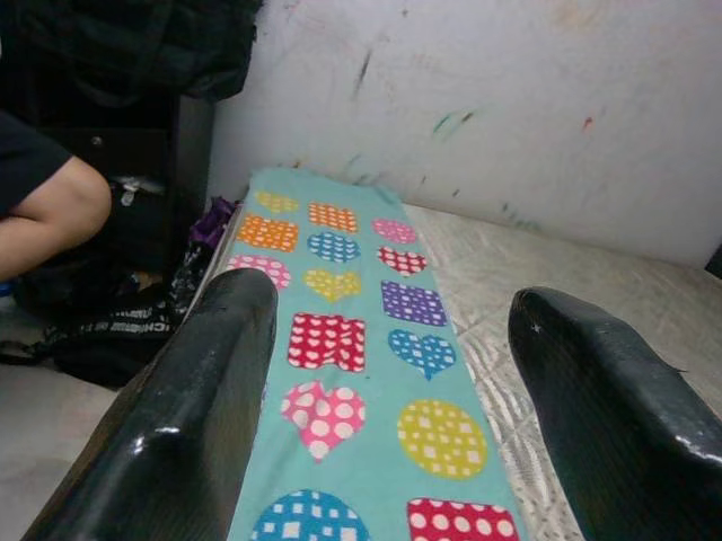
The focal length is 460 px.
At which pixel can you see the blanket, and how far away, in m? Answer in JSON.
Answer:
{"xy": [340, 339], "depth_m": 0.764}

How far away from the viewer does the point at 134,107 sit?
0.953 m

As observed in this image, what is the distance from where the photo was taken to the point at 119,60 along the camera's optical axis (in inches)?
34.80

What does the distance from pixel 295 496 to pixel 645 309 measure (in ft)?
3.670

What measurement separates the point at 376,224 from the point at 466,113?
0.479m

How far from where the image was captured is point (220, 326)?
7.2cm

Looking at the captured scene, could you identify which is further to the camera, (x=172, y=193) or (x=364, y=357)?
(x=172, y=193)

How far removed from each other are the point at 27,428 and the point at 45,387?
4.50 inches

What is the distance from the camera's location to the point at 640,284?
138.3cm

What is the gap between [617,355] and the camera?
6.8 cm

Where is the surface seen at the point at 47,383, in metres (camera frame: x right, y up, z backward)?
(-0.702, -0.257, -1.013)

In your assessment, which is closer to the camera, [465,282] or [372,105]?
[465,282]

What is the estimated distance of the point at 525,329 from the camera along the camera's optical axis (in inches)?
3.78

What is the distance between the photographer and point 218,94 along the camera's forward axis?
0.979m

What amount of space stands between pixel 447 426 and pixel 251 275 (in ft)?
2.032

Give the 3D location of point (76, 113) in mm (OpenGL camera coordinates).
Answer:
(-592, 321, -938)

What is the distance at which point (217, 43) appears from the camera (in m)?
0.918

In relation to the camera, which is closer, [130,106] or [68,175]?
[68,175]
